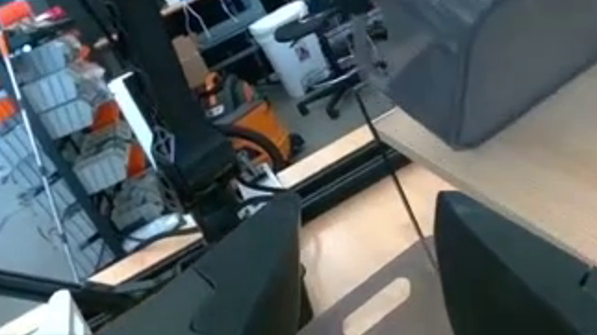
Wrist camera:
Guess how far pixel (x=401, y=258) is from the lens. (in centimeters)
54.9 cm or so.
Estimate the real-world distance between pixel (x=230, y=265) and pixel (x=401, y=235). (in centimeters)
51.7 cm
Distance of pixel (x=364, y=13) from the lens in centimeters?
Its depth is about 33.5 cm.
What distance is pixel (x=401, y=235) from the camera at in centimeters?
I'd say 57.8 cm.
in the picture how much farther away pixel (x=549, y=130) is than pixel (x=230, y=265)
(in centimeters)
Something like 26.0 cm.
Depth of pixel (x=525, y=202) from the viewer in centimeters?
28.8 cm or so.
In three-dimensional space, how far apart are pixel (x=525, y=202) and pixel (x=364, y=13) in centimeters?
Just about 13.4 cm.
